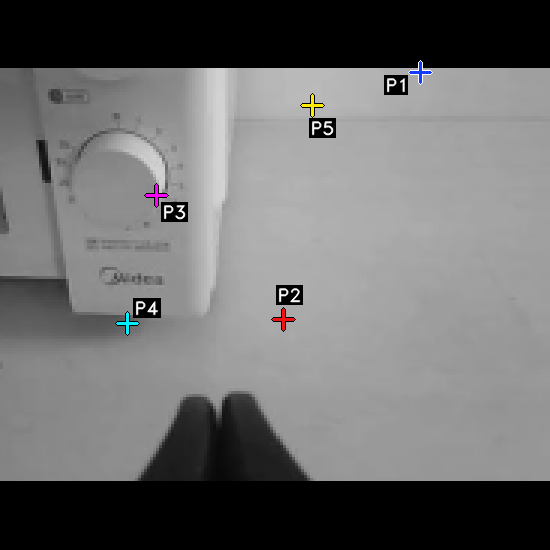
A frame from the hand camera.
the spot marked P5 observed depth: 64.5 cm
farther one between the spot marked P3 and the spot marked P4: the spot marked P4
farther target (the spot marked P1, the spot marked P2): the spot marked P1
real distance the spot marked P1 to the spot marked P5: 10.0 cm
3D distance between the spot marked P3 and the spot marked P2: 12.7 cm
